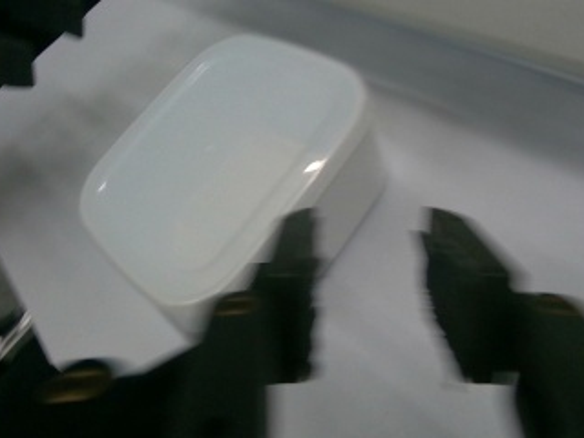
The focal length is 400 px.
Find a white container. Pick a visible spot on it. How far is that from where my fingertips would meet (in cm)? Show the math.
Where the fingertips would meet: pixel (368, 241), depth ≈ 11.2 cm
White container: pixel (247, 148), depth ≈ 16.5 cm
Forward = object depth - fingertip depth = 16.5 - 11.2 = 5.3 cm
Right of the fingertips ≈ -4.6 cm
Down from the fingertips ≈ -3.6 cm
Total distance = sqrt(forward^2 + right^2 + down^2) = sqrt(5.3^2 + (-4.6)^2 + (-3.6)^2) = 7.9 cm
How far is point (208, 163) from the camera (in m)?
0.168
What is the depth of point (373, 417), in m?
0.164
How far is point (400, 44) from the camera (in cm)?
25.3
